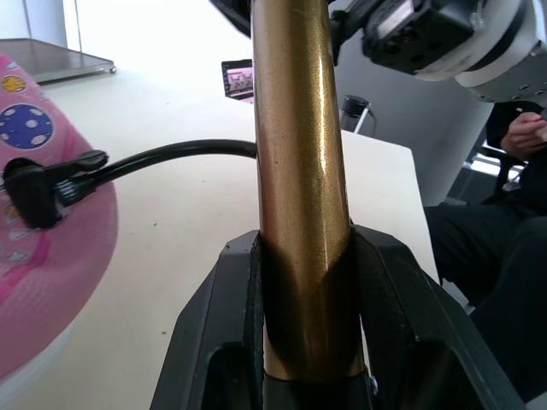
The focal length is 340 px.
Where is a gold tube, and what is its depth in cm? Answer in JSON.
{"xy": [312, 320], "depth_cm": 8.2}
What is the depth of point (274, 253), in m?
0.09
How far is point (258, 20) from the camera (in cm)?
10.4
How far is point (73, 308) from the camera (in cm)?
13.7
